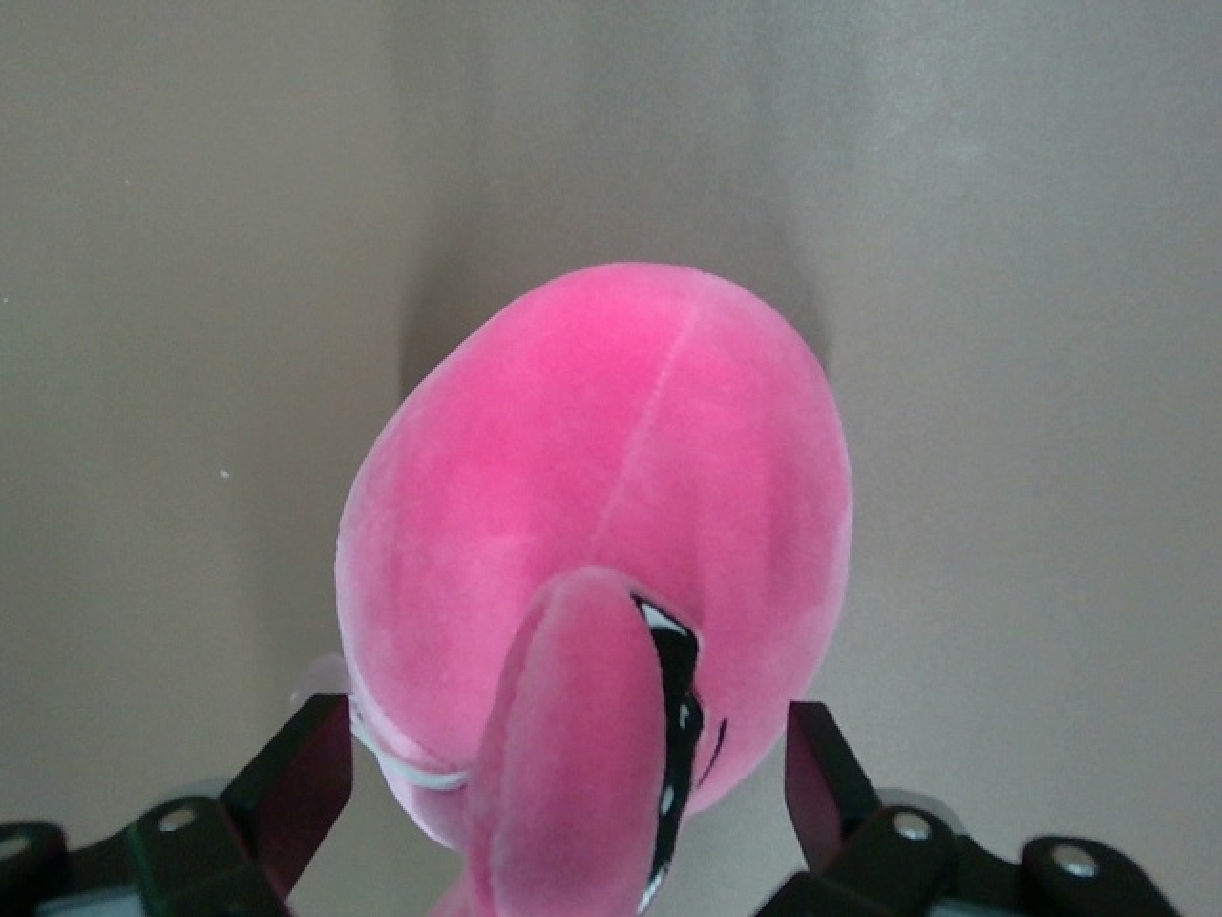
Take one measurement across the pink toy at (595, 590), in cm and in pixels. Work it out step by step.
Physical size ~ 13.5 cm
Edges: (338, 590), (842, 590)
Size in the image = 842 - 338 = 504 px
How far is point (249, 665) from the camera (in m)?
0.356
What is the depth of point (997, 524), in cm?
27.4
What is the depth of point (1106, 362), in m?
0.251
